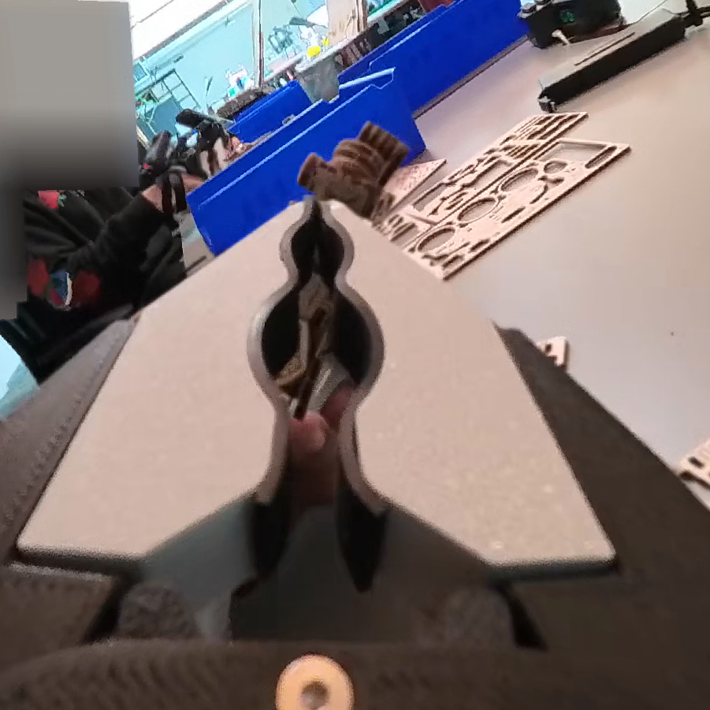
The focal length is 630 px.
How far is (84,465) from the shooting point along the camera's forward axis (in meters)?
0.074

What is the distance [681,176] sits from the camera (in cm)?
37.6

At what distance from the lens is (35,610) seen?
2.45 inches

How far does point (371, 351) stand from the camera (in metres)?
0.095

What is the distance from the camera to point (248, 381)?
86mm

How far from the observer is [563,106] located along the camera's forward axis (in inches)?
23.54

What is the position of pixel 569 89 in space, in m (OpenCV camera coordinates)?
(0.205, -0.262, 0.592)

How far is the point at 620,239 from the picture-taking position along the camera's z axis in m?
0.360

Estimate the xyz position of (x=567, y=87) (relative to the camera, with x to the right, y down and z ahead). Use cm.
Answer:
(20.3, -26.3, 59.0)

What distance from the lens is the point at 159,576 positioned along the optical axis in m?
0.067

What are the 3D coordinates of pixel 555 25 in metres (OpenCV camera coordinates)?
(0.262, -0.440, 0.793)

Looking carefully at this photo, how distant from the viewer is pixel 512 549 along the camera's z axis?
70 mm
